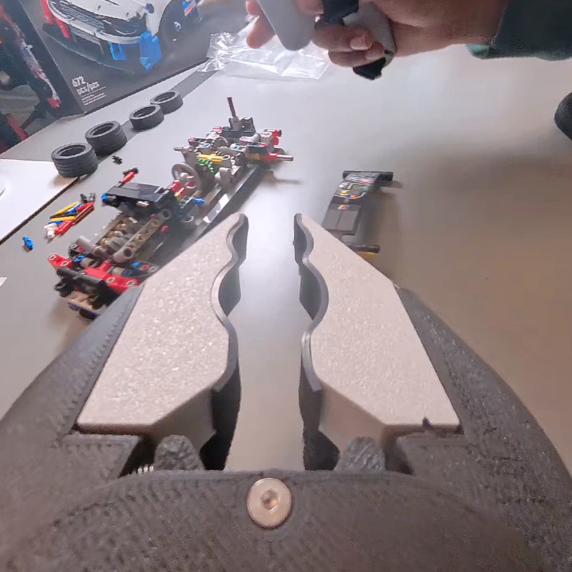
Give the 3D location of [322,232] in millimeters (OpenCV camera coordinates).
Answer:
(11, -18, 118)

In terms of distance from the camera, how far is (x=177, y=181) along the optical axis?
251 mm

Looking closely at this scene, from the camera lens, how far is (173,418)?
67 millimetres

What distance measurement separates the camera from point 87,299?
22.7 centimetres

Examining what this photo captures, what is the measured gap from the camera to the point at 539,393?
0.576 feet

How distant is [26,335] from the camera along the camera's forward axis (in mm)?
249

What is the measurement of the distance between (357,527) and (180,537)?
23 millimetres

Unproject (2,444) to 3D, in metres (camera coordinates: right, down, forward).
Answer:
(-0.047, 0.026, 0.061)

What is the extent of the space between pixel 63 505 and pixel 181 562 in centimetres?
2.1

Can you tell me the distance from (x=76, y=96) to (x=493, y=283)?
22.73 inches

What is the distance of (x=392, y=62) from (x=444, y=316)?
0.38 metres

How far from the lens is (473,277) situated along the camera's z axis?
0.22 meters

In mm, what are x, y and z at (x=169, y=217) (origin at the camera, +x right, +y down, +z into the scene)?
(-84, -50, 253)

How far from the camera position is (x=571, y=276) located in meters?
0.21

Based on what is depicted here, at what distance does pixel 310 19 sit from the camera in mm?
236

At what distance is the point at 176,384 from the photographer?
0.236 feet
